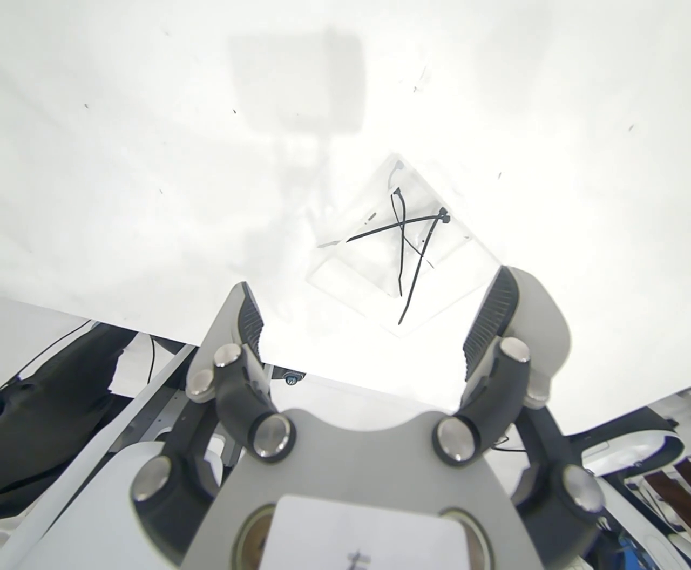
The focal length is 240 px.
The distance from the camera to the white table at 135,177 is 15 cm.
In camera coordinates, the spot at 249,163 has a depth of 15 cm.
Between the spot at 122,299 and the spot at 404,158, the one that lies farther from the camera is the spot at 122,299.
Comparing how far the spot at 510,128 and the spot at 579,208 are from the camera, the farther is the spot at 579,208.
From the spot at 510,128 to the white table at 135,177 it is 23 cm.
In this image, the depth of the spot at 586,443 is roughly 158 cm.
